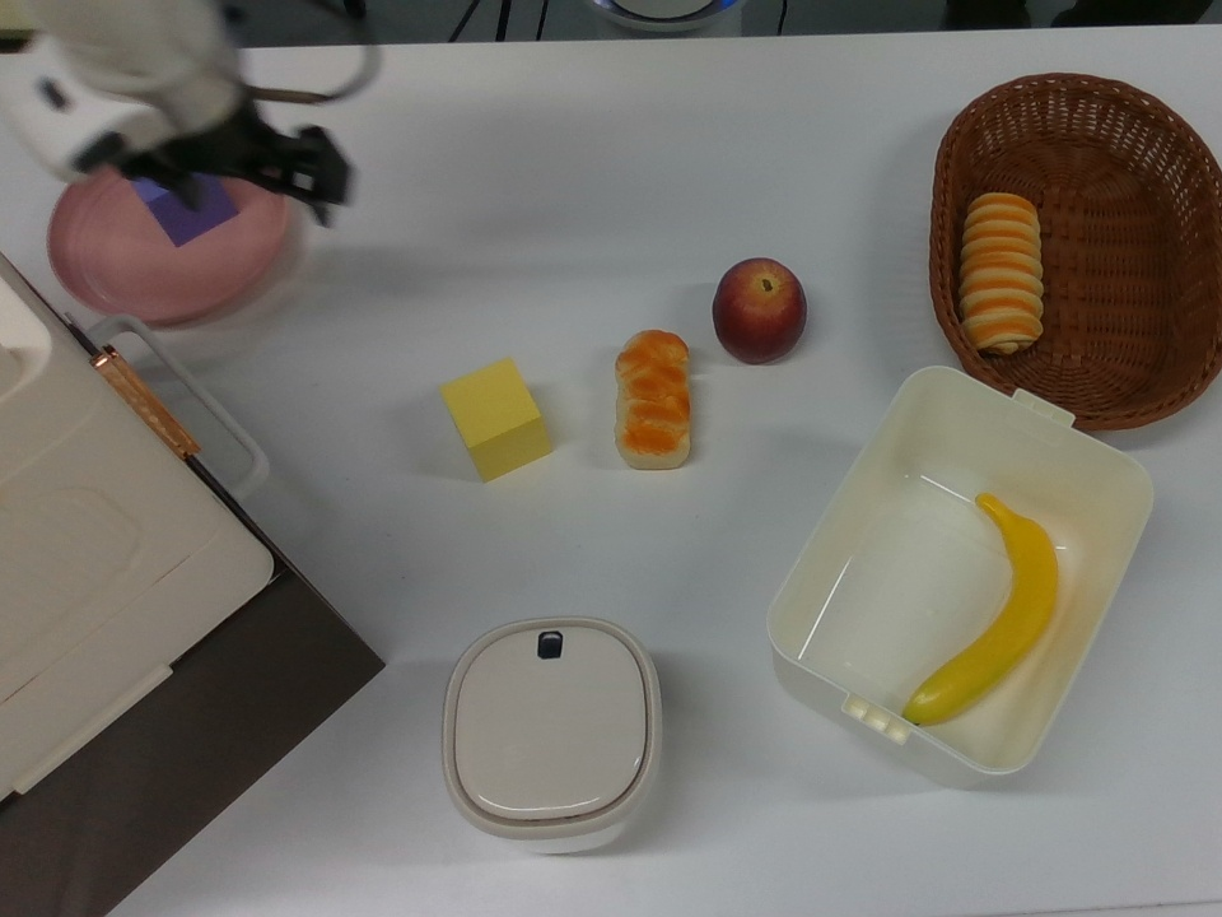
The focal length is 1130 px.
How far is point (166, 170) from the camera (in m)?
0.75
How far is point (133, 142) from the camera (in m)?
0.64
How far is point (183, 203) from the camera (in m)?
0.80
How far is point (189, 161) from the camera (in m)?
0.69
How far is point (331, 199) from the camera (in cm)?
77.4
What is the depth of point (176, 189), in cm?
78.5
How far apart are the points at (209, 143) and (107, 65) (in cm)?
9.4
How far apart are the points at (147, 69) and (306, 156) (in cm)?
13.7
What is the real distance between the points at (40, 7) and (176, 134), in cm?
12.9
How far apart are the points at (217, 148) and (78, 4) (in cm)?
15.2
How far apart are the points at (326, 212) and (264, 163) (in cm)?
7.7
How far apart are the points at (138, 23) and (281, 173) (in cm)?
20.3
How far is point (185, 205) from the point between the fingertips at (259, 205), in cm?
4.8
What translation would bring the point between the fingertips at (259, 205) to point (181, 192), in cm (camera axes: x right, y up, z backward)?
-4.1, 0.2, 3.0
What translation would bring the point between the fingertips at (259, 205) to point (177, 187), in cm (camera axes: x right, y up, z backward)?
-4.0, 0.4, 3.7
